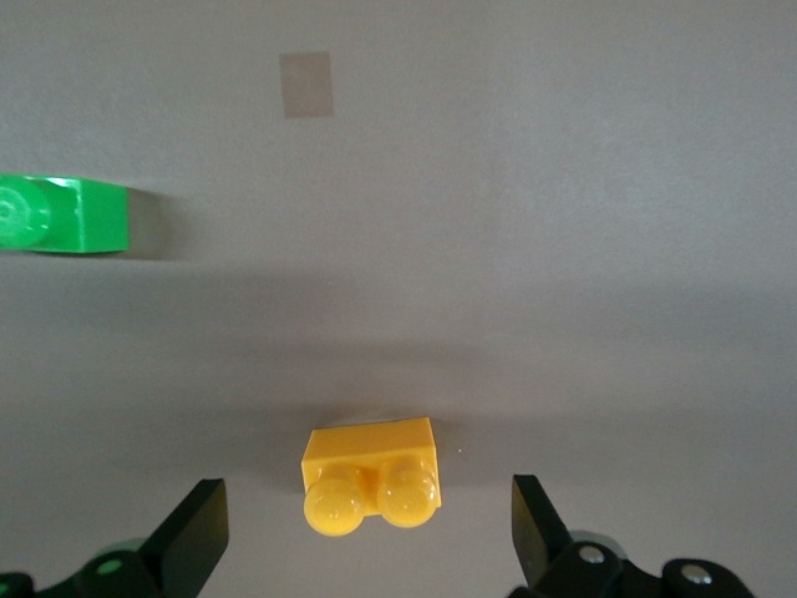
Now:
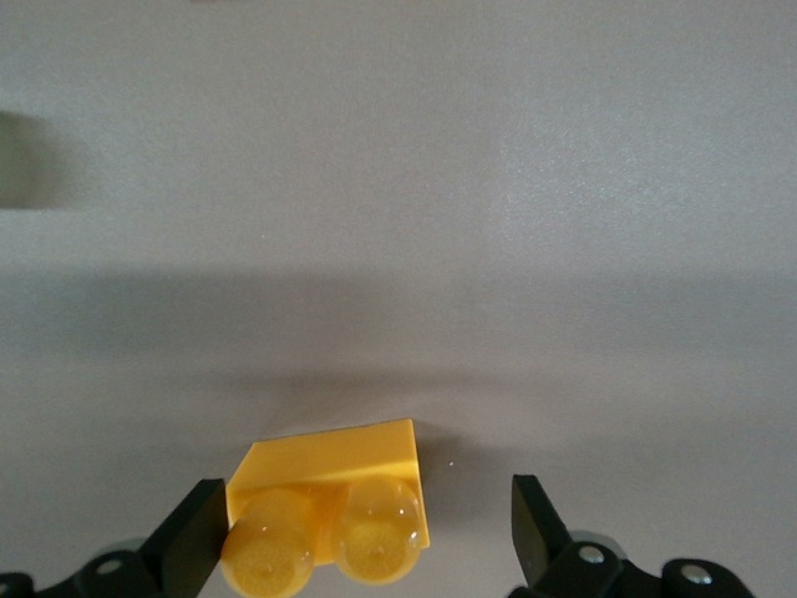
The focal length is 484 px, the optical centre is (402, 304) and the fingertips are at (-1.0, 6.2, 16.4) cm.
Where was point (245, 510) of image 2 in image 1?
[316, 476]
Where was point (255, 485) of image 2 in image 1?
[320, 458]
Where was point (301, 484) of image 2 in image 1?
[352, 458]
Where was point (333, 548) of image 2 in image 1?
[377, 503]
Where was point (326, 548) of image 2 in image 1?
[373, 503]
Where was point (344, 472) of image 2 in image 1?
[382, 452]
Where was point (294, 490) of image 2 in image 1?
[348, 463]
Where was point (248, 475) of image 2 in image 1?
[314, 450]
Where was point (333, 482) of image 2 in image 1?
[375, 458]
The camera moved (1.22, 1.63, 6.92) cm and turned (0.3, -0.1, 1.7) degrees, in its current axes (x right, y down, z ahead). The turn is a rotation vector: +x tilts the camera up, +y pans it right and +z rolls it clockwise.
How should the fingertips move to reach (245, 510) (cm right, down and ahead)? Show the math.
Match in image 1: (316, 476)
Lens distortion: small
Corrected for the turn = (316, 476) rotated by (-0.3, 0.1, -1.7) degrees = (322, 481)
Shift in x = 322 - 245 = 77 px
Pixels from centre = 322 - 402 = -80 px
Depth = (focal length · move right - pixels from centre · move ahead) / shift = (484 · 1.22 - (-80) · 6.92) / 77 = (590.48 - (-553.6)) / 77 = 1144.08 / 77 = 14.9 cm
Right of the camera = (x - centre x) · depth / focal length = (245 - 402) · 14.9 / 484 = -4.8 cm
Down from the camera = (y - centre y) · depth / focal length = (510 - 304) · 14.9 / 484 = 6.3 cm
Offset = (right, down, depth) - fingertips = (-4.8, 6.3, 14.9) - (-1.0, 6.2, 16.4) = (-3.8, 0.1, -1.5) cm
Is that point where the fingertips would close? maybe
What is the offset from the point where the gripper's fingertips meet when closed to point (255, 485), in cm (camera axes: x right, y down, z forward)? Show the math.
Match in image 1: (320, 458)
Lens distortion: small
Corrected for the turn = (320, 458) rotated by (-0.3, 0.1, -1.7) degrees = (325, 463)
Shift in x = 325 - 255 = 70 px
Pixels from centre = 325 - 402 = -77 px
Depth = (focal length · move right - pixels from centre · move ahead) / shift = (484 · 1.22 - (-77) · 6.92) / 70 = (590.48 - (-532.84)) / 70 = 1123.32 / 70 = 16.0 cm
Right of the camera = (x - centre x) · depth / focal length = (255 - 402) · 16.0 / 484 = -4.9 cm
Down from the camera = (y - centre y) · depth / focal length = (485 - 304) · 16.0 / 484 = 6.0 cm
Offset = (right, down, depth) - fingertips = (-4.9, 6.0, 16.0) - (-1.0, 6.2, 16.4) = (-3.9, -0.2, -0.4) cm
Is that point where the fingertips would close? maybe
